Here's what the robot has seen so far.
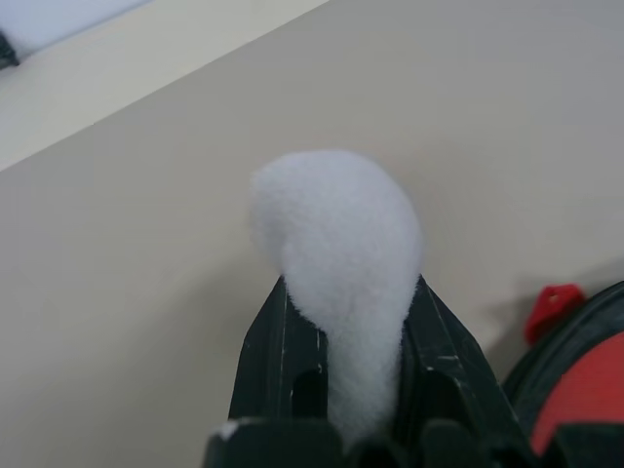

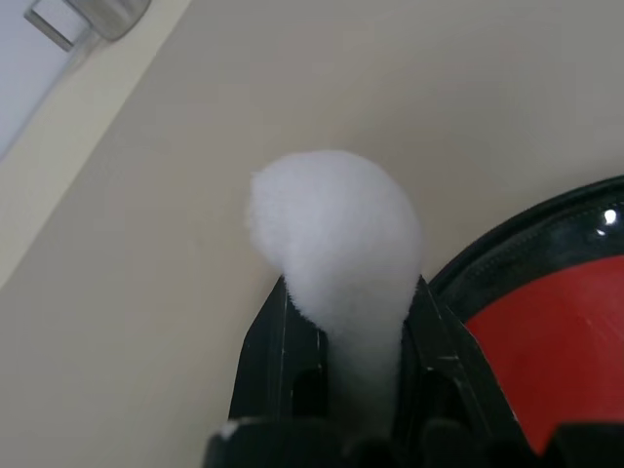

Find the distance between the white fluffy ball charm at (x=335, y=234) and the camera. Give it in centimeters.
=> 6.2
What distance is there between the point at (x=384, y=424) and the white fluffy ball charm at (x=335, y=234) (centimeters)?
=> 3.4
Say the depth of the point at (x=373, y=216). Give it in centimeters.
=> 6.3
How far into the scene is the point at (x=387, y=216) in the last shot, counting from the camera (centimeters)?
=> 6.3
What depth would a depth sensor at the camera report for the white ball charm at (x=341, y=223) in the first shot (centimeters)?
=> 6.4
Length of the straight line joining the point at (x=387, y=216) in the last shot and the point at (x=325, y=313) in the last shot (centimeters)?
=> 1.9
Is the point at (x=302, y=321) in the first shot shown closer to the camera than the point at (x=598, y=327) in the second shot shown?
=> Yep
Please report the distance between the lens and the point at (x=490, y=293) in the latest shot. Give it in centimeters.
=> 11.1
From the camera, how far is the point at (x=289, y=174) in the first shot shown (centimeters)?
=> 7.3
